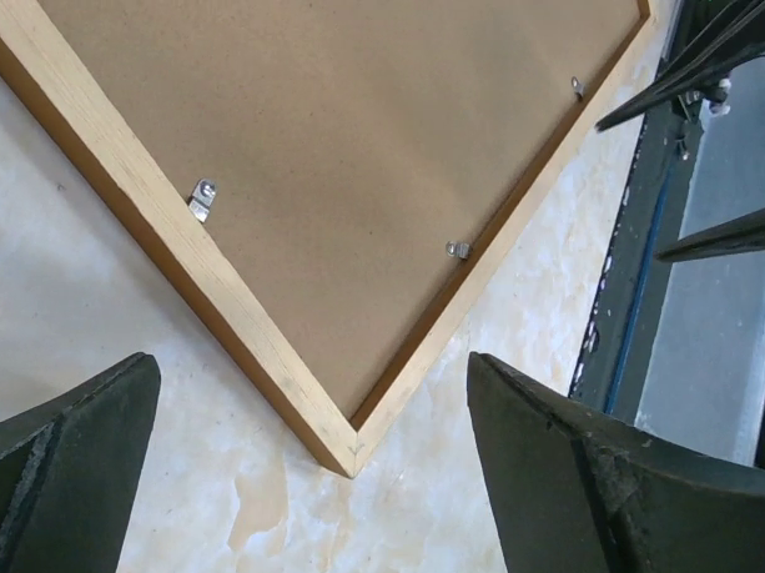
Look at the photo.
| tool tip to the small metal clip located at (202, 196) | 8.3 centimetres. |
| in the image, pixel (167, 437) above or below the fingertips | Below. |
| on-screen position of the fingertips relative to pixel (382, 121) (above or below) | Below. |
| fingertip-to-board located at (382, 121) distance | 15.2 centimetres. |
